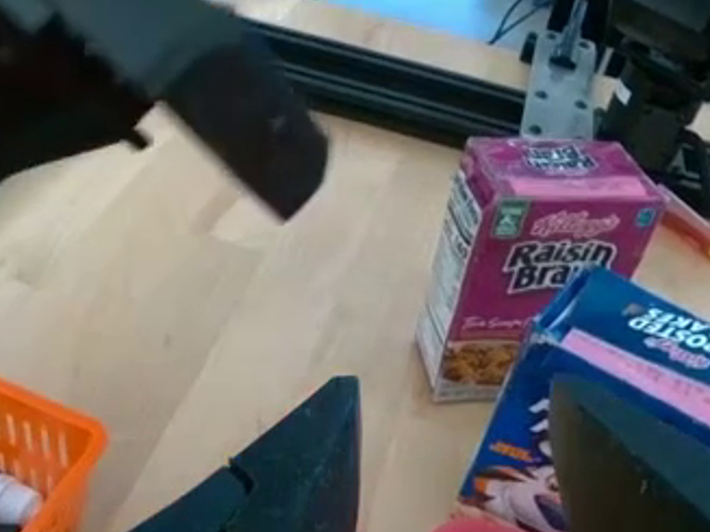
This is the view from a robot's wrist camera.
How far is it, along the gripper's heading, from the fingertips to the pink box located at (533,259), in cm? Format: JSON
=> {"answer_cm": 16.7}
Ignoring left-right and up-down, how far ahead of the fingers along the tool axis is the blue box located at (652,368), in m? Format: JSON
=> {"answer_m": 0.088}
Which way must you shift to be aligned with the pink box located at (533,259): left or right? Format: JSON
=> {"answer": "right"}
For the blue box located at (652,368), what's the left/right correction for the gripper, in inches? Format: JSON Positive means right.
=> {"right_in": 2.7}
